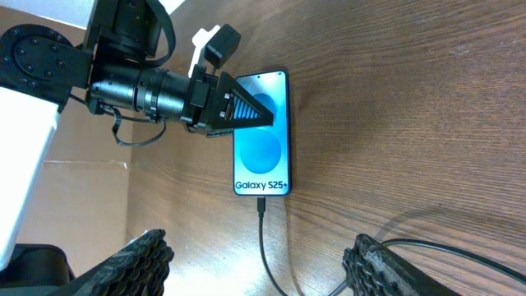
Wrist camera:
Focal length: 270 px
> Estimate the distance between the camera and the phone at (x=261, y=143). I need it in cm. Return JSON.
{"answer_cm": 33.9}
